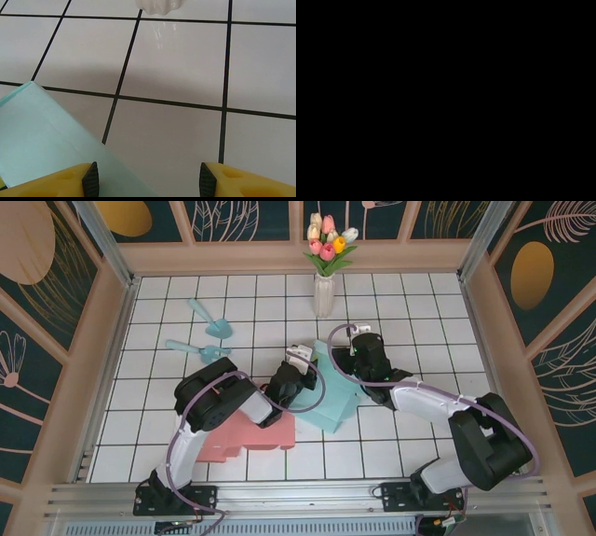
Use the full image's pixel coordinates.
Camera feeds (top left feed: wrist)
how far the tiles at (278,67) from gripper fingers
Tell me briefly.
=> Distance from the fingertips to the tiles at (278,67): 18.1 centimeters.
